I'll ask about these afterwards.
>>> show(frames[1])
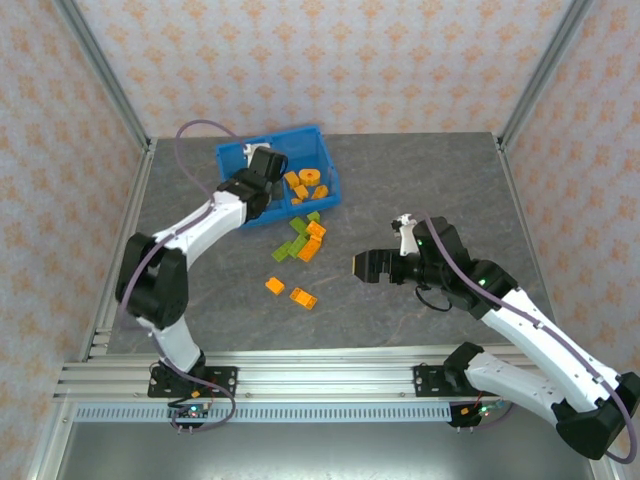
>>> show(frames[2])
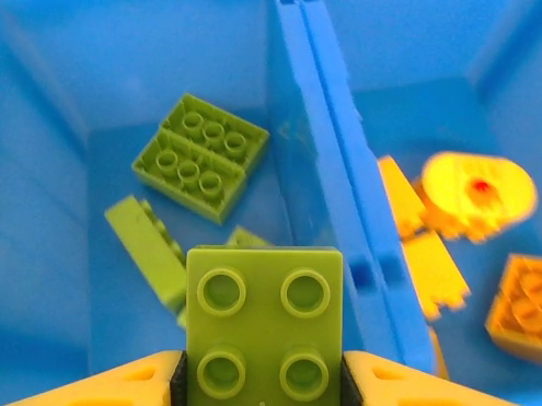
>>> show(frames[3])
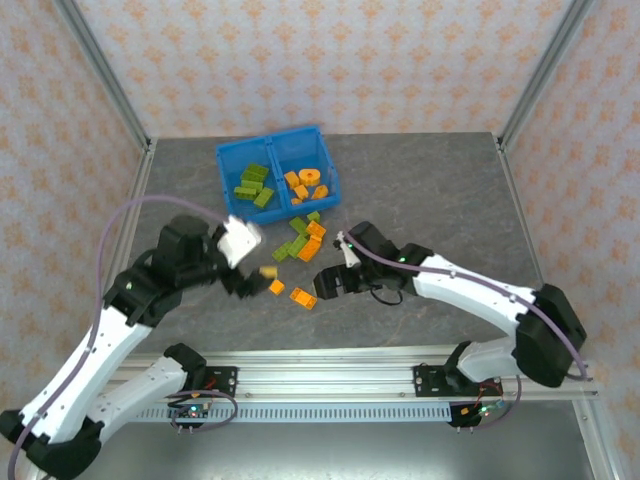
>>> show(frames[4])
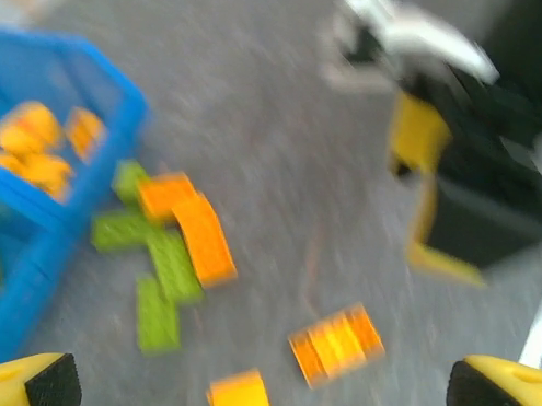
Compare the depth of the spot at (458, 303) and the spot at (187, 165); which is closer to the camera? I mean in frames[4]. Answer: The spot at (458, 303) is closer to the camera.
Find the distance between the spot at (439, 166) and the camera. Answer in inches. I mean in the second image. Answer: Estimated at 9.9 inches.
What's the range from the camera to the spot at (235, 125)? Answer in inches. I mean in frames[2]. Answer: Estimated at 10.9 inches.
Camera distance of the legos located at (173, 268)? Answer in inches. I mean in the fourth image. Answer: Depth: 14.4 inches.
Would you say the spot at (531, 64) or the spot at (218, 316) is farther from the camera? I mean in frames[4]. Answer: The spot at (218, 316) is further.
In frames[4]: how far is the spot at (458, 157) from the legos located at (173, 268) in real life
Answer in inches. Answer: My estimate is 10.1 inches.
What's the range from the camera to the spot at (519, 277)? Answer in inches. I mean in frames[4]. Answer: Maybe 14.1 inches.
